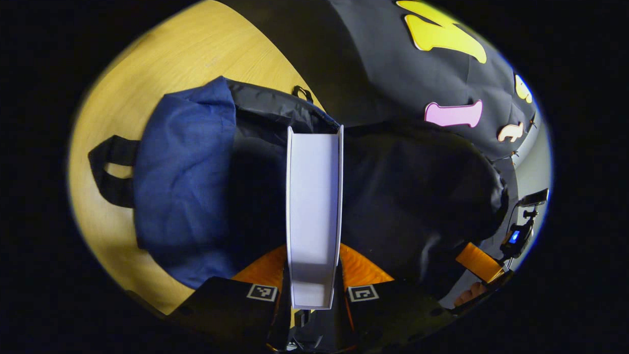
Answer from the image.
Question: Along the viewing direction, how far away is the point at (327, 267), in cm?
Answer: Roughly 10.3 cm.

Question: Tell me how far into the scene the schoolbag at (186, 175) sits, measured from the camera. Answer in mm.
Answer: Roughly 107 mm.

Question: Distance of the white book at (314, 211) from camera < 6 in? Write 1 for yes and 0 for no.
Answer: 1

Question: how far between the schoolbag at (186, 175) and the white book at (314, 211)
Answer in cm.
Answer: Roughly 11.3 cm.

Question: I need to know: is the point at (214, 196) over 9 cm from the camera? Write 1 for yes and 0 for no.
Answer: 1

